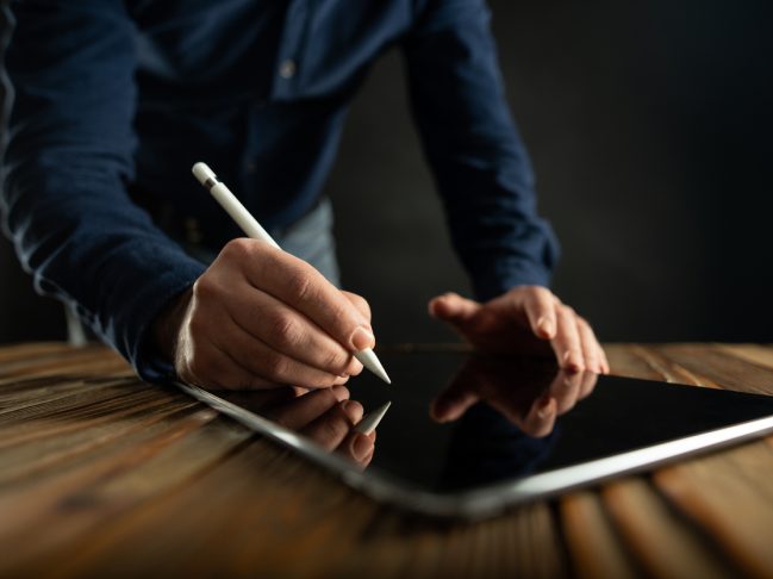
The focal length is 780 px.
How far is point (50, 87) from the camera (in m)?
0.55
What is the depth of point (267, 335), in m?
0.39
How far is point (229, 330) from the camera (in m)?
0.40
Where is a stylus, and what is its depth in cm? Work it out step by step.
Location: (265, 237)
Endpoints: (195, 163), (391, 383)
Apparent size = √((391 − 195)² + (383 − 163)²) = 295 px
True size ≈ 16.3 cm
Depth = focal length × true size / apparent size = 780 × 16.3 / 295 = 43.1 cm
